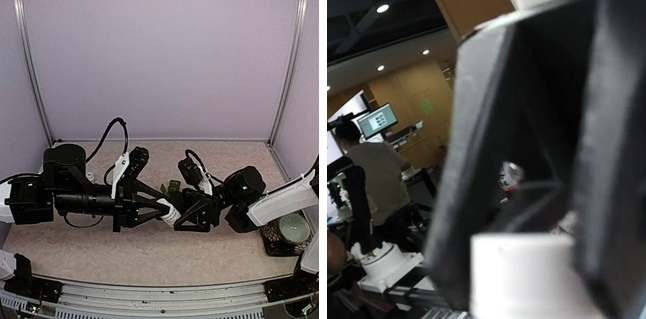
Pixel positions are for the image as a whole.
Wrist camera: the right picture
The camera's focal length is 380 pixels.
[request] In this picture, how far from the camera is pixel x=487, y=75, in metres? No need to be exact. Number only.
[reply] 0.10
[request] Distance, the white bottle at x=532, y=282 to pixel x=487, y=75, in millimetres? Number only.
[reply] 59
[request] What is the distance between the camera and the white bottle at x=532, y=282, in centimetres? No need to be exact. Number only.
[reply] 6
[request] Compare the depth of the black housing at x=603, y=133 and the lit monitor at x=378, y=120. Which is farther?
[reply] lit monitor
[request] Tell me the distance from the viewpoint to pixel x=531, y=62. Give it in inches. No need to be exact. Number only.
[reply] 5
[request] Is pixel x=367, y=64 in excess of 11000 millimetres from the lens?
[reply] No
